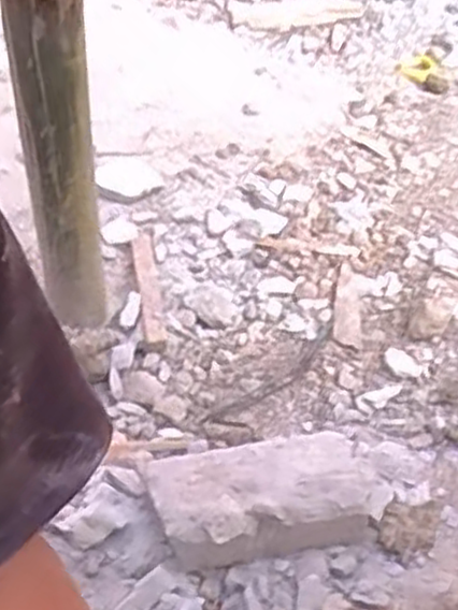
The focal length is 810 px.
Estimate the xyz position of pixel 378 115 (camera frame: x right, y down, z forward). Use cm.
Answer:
(24.1, -30.4, 132.1)

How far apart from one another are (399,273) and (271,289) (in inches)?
6.68

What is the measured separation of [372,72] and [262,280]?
564mm

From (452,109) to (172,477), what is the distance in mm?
825

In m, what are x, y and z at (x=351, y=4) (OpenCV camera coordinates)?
(0.226, -0.556, 1.537)

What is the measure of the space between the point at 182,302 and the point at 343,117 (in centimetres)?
47.9

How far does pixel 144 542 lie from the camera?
0.798 metres

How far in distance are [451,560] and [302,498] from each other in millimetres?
154

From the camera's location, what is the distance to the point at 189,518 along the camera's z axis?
751 millimetres

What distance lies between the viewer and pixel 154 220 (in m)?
1.118

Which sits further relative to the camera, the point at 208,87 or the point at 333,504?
the point at 208,87

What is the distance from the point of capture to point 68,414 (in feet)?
1.194

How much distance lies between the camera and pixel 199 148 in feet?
4.037

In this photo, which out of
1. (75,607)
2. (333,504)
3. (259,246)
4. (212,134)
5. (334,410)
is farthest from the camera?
(212,134)

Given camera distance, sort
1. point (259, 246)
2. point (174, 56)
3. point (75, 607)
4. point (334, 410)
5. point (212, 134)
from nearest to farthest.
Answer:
1. point (75, 607)
2. point (334, 410)
3. point (259, 246)
4. point (212, 134)
5. point (174, 56)

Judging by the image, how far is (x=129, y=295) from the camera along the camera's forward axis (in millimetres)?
989

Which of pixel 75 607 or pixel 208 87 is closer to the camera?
pixel 75 607

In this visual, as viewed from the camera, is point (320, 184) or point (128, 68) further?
point (128, 68)

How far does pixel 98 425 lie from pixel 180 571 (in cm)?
43.8

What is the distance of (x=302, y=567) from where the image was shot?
2.527 ft

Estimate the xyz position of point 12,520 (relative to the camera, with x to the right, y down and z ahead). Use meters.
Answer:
(-0.098, 0.097, 0.359)

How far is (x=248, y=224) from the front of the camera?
109.7 centimetres

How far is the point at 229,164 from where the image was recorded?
1.204 m
